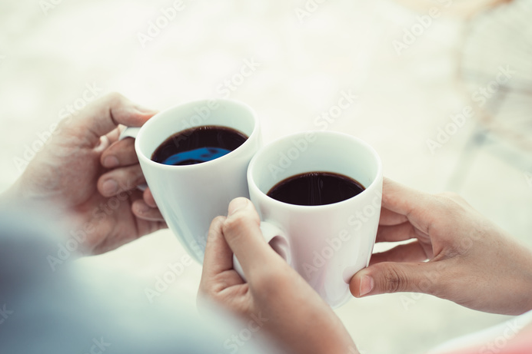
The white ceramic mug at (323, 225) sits 37.0 cm from the camera.
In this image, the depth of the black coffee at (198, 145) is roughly 45.6 cm.
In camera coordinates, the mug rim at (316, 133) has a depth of 41.7 cm.
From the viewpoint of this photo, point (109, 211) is 55.0 cm away.
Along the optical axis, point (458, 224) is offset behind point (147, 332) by 10.2 cm.
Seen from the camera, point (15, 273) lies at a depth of 33.7 cm.
